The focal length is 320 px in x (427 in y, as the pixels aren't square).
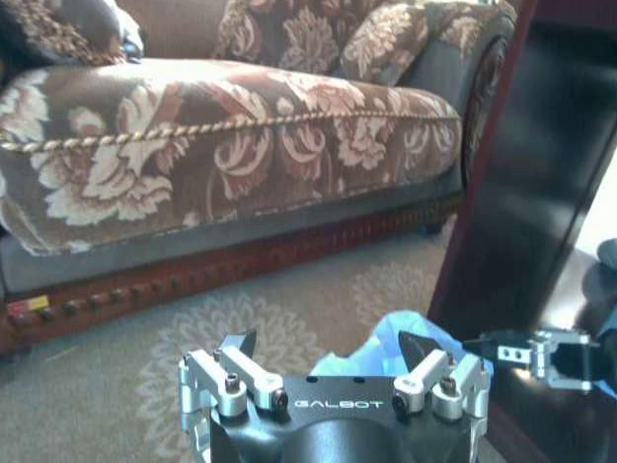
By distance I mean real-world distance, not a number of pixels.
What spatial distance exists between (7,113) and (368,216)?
92.5 centimetres

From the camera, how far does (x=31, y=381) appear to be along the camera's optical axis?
26.37 inches

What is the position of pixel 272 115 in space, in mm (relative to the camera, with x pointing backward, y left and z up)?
(-716, 79, 193)

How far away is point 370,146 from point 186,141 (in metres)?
0.503

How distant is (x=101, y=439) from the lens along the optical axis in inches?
24.00

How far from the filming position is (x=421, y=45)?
125.5 centimetres

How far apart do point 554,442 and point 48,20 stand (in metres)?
1.144

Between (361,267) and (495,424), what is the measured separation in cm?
56.8

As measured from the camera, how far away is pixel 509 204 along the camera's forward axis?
763mm

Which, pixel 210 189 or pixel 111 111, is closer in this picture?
pixel 111 111

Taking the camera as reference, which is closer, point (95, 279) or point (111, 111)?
point (111, 111)

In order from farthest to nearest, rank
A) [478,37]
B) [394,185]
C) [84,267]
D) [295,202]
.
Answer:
[478,37] > [394,185] > [295,202] > [84,267]

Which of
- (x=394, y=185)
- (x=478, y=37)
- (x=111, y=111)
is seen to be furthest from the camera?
(x=478, y=37)

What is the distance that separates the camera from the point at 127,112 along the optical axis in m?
0.563

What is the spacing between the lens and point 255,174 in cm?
71.0

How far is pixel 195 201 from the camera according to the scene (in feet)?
2.124

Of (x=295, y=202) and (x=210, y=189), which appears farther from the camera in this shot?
(x=295, y=202)

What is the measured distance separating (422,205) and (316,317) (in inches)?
24.32

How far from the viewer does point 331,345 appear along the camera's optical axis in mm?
888

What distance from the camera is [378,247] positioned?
4.305 ft

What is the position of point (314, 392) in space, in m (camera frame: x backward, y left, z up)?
(-0.131, -0.002, -0.049)

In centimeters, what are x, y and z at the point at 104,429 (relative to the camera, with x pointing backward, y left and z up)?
(-62.4, 39.8, -29.0)

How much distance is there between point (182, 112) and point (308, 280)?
1.964 ft
